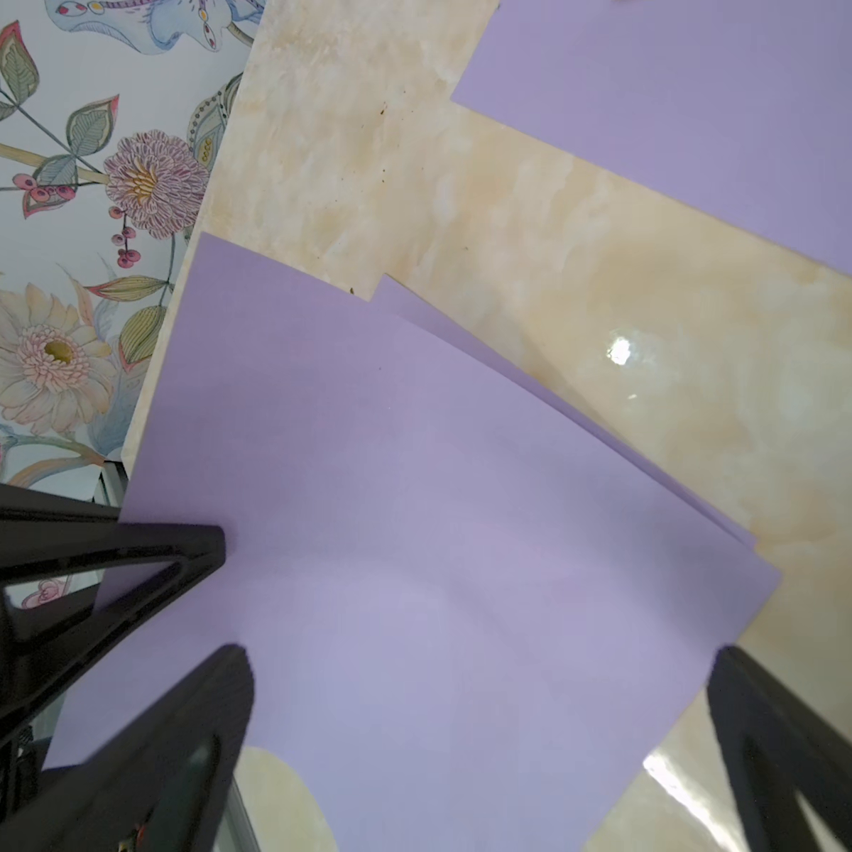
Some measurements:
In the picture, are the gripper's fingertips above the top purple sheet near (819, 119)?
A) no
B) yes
A) no
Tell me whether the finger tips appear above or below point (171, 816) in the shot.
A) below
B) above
B) above
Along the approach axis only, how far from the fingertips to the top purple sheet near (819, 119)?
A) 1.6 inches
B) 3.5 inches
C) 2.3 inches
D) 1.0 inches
B) 3.5 inches
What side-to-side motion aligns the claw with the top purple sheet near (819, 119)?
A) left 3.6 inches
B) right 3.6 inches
B) right 3.6 inches
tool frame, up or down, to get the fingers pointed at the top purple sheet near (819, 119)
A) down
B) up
B) up
